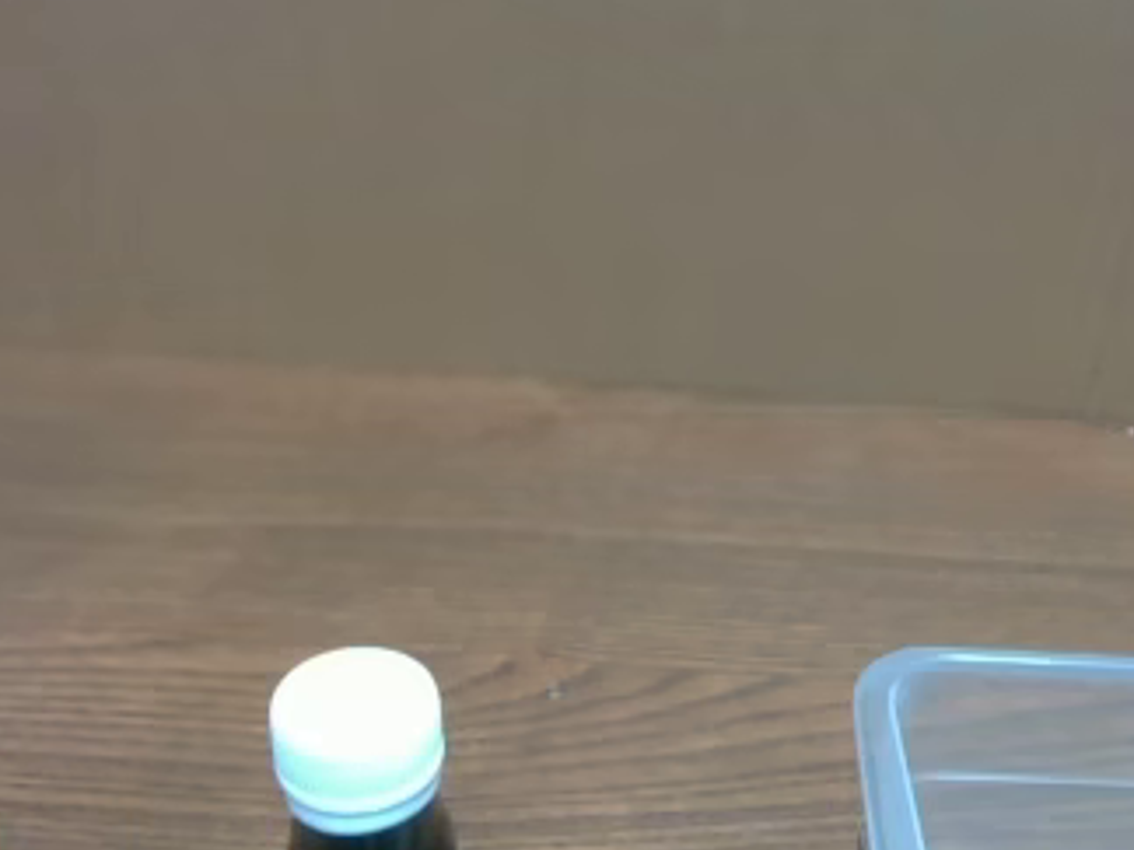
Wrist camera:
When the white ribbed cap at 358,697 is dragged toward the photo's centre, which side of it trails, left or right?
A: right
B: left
B
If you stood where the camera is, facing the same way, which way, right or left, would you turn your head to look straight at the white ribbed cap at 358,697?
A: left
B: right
A
